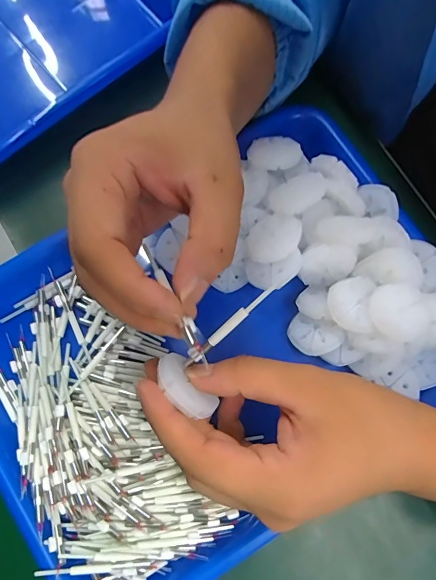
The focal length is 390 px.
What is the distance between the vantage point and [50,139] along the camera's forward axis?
0.339 metres

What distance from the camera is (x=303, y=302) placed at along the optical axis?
277 mm

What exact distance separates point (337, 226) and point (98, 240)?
0.175m

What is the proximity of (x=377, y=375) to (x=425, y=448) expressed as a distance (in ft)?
0.266

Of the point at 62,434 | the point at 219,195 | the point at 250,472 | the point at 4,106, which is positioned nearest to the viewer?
the point at 250,472

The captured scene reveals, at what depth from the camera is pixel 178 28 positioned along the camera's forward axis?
0.295 metres

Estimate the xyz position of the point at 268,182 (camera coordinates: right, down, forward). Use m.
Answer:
(0.036, -0.071, 0.305)

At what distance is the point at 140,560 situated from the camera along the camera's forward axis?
0.203 meters

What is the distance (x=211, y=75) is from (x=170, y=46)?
0.078m

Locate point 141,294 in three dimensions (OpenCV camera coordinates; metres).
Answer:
(-0.034, 0.005, 0.171)

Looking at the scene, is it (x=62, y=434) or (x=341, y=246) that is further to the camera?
(x=341, y=246)

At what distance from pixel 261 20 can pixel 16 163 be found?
0.204 meters

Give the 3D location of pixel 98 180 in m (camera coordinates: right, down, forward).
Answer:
(-0.051, -0.043, 0.177)

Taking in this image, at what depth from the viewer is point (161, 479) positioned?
227 mm

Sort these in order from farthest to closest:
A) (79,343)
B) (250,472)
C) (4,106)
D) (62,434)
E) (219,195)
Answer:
(4,106) → (79,343) → (62,434) → (219,195) → (250,472)

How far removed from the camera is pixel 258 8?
27.4 centimetres

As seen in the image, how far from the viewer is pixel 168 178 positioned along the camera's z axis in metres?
0.194

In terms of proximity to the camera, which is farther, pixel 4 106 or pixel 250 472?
pixel 4 106

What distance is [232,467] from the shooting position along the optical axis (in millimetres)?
153

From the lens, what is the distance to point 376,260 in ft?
0.888

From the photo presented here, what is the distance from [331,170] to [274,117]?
0.069 m

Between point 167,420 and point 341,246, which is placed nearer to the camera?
point 167,420

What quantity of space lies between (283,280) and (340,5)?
19.9cm
